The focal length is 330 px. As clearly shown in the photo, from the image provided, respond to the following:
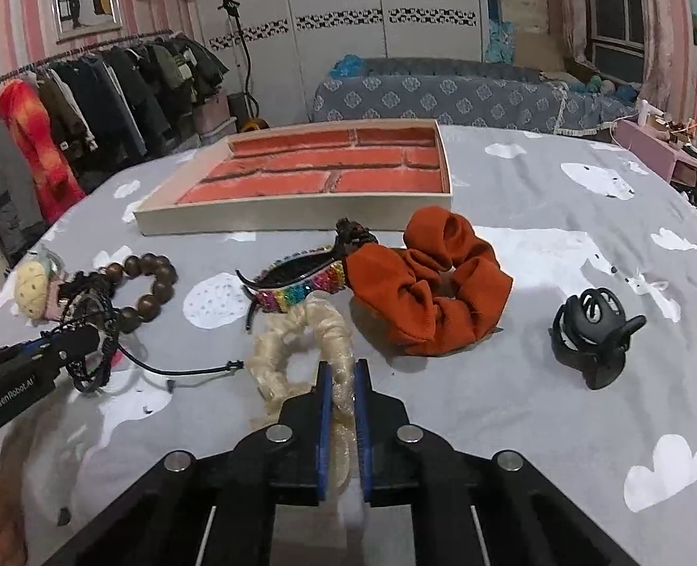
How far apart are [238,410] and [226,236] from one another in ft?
0.604

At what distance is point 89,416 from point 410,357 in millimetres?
209

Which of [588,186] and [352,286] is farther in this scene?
[588,186]

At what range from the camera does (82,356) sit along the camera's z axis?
0.148 metres

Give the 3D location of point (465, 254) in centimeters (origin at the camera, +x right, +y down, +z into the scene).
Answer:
(6.6, -1.6, 17.6)

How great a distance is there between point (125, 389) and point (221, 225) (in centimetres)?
17.6

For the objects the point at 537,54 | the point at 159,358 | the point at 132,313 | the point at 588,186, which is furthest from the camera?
the point at 537,54

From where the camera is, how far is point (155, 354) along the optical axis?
0.189 m

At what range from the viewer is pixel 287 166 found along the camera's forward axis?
402mm

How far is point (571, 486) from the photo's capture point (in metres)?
0.099

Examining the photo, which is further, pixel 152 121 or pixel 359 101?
pixel 152 121

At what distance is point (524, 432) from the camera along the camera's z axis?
4.96 inches

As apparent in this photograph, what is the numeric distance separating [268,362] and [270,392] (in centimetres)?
1.4

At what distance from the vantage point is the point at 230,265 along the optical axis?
255 millimetres

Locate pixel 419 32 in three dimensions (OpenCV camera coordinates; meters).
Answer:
(0.743, -2.538, 2.530)

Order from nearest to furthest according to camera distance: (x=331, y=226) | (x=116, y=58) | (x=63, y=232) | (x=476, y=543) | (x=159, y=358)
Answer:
(x=476, y=543)
(x=159, y=358)
(x=331, y=226)
(x=63, y=232)
(x=116, y=58)

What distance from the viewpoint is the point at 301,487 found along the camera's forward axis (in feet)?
0.189

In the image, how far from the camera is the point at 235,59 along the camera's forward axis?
109.23 inches

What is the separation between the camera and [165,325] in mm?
209

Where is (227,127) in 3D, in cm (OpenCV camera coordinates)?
(-114.4, -150.2, 272.0)

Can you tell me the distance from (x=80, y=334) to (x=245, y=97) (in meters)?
3.319

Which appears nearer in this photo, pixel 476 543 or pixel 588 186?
pixel 476 543

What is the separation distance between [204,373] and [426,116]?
1547 mm
